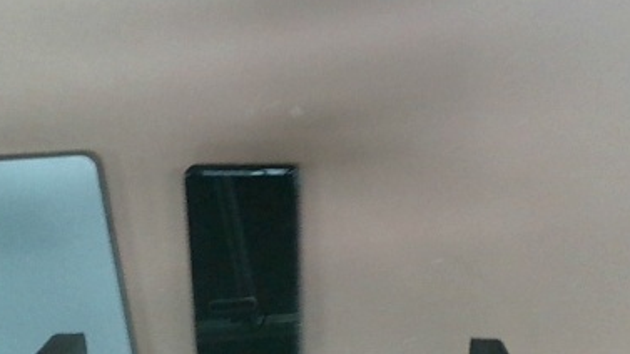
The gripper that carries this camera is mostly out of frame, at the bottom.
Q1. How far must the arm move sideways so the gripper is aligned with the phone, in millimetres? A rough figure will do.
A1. 42 mm left.

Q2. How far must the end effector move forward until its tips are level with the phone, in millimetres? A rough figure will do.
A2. 246 mm.

